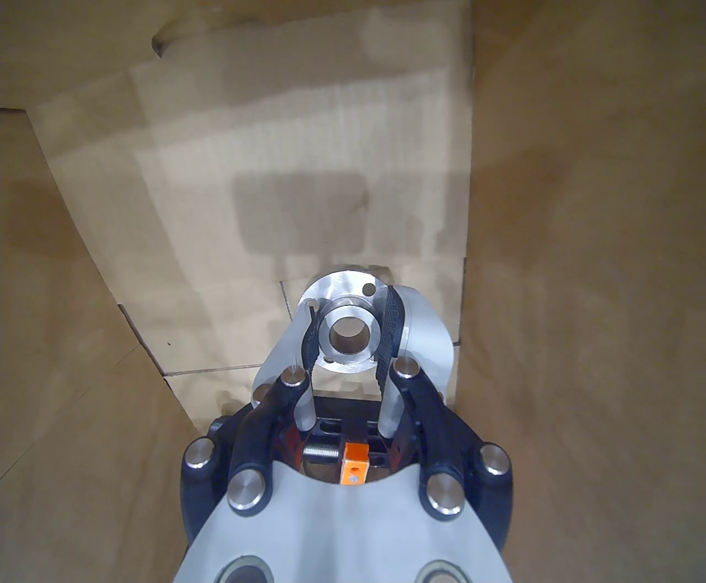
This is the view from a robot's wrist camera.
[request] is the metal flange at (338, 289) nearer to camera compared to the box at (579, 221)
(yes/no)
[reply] No
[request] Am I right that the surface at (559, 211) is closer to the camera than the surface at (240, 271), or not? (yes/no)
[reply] Yes
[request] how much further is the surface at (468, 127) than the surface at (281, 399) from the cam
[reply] Approx. 44 millimetres
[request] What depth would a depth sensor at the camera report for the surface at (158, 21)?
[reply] Approx. 99 millimetres
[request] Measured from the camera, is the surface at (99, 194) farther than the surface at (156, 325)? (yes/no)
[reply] No
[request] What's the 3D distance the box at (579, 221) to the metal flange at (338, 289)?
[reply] Approx. 93 millimetres
